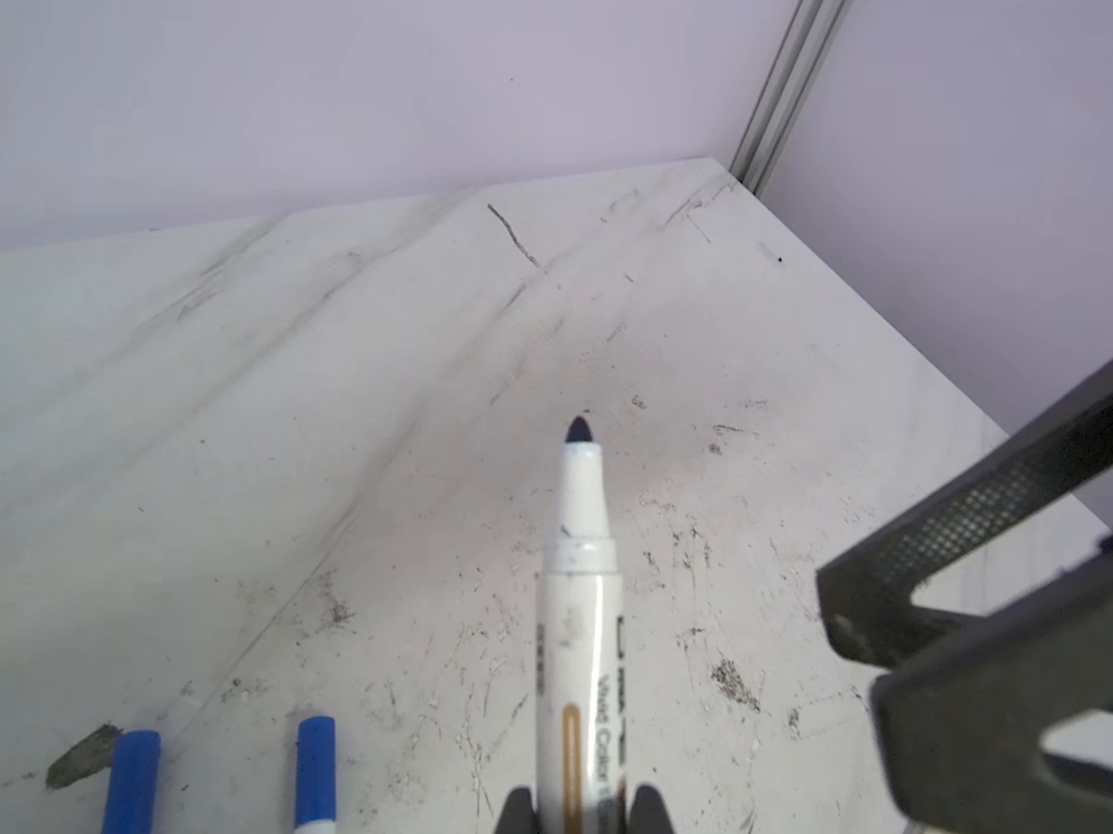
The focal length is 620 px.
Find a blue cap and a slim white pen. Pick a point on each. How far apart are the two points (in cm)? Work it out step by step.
Blue cap: at (140, 744), depth ≈ 21.5 cm
Slim white pen: at (581, 702), depth ≈ 8.8 cm
Gap in the image plane ≈ 16.4 cm
Depth gap = 21.5 − 8.8 = 12.7 cm
Distance = √(gap in the image plane² + depth gap²) = √(16.4² + 12.7²) = 20.7 cm
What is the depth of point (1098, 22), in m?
0.42
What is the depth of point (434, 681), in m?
0.27
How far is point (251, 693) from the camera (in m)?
0.24
